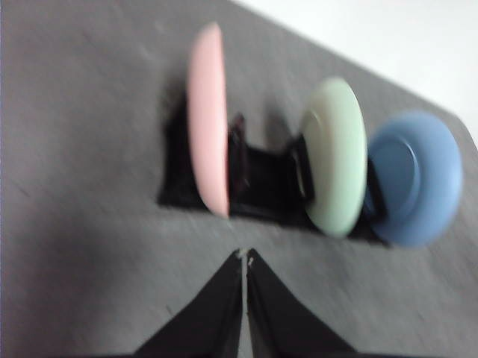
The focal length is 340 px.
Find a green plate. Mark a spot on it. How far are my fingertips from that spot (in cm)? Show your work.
Where the fingertips would meet: at (247, 260), depth: about 12.3 cm
Green plate: at (332, 124), depth: about 35.9 cm
Forward = object depth - fingertip depth = 35.9 - 12.3 = 23.6 cm
Right of the fingertips: about 9.2 cm
Down from the fingertips: about -8.7 cm
Distance = sqrt(forward^2 + right^2 + down^2) = sqrt(23.6^2 + 9.2^2 + (-8.7)^2) = 26.8 cm
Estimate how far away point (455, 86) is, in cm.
94.2
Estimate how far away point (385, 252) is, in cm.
55.6
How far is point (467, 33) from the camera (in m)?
0.802
